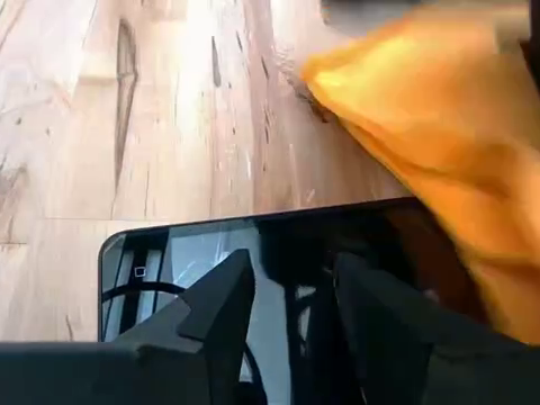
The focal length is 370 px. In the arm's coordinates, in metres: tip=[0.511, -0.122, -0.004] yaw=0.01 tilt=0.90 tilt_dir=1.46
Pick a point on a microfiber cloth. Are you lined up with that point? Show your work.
Microfiber cloth: at (532, 259)
Spot straight below the gripper: (289, 279)
Gap right in the picture ≈ 0.064 m
Gap up in the picture ≈ -0.001 m
Picture right, in the arm's axes = (cos(yaw), sin(yaw)) = (cos(0.01), sin(0.01)) = (1.000, 0.010)
Picture up, in the arm's axes = (-sin(yaw), cos(yaw)) = (-0.010, 1.000)
Move = gap right × picture right + gap up × picture up = 0.064 × (1.000, 0.010) + (-0.001) × (-0.010, 1.000) = (0.064, 0.000) m
New position = tip + move = (0.511, -0.122) + (0.064, 0.000) = (0.575, -0.122) m
Length of the move = √(0.064² + 0.000²) = 0.064 m
Lined up (within 0.02 m)? 0.064 ≥ 0.02, so no
